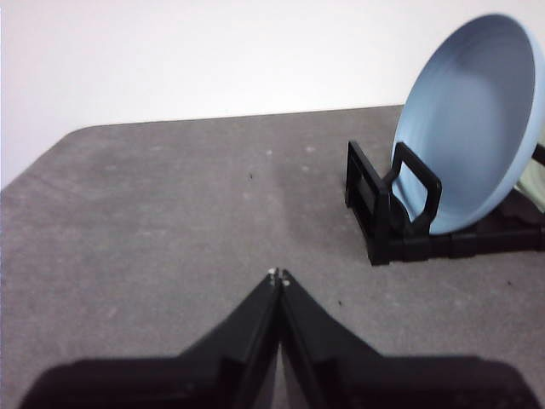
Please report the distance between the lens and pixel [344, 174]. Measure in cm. approximately 51.8 cm
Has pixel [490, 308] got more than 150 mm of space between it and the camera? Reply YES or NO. YES
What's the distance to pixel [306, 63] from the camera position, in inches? approximately 28.7 in
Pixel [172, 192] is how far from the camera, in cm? approximately 50.6 cm
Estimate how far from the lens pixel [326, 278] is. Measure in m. approximately 0.346 m
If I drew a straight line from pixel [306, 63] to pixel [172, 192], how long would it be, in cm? approximately 38.5 cm
